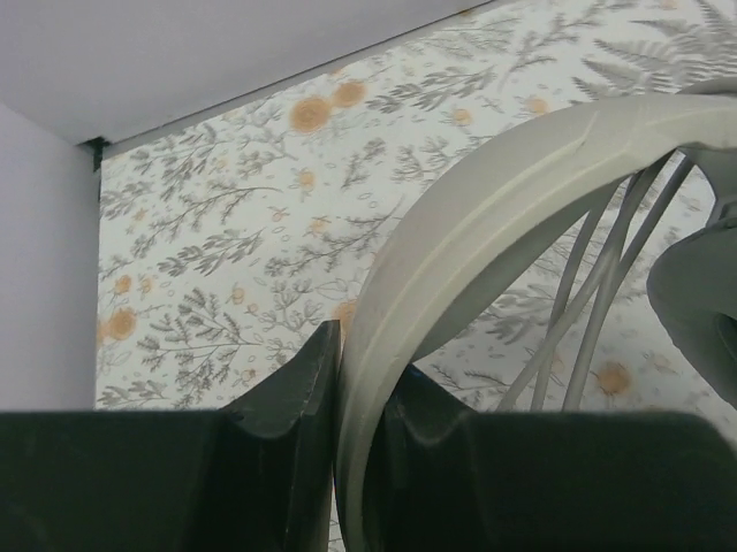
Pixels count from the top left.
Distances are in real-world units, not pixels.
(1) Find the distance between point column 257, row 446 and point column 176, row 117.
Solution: 20.2 inches
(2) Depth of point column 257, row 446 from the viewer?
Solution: 1.7 inches
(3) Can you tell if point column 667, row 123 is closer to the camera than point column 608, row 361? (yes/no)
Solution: yes
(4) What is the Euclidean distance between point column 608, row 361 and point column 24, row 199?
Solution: 20.1 inches
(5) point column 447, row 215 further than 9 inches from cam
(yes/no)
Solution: no
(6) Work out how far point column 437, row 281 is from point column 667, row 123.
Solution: 2.1 inches
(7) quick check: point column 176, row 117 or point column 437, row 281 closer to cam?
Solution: point column 437, row 281
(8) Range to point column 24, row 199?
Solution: 16.6 inches
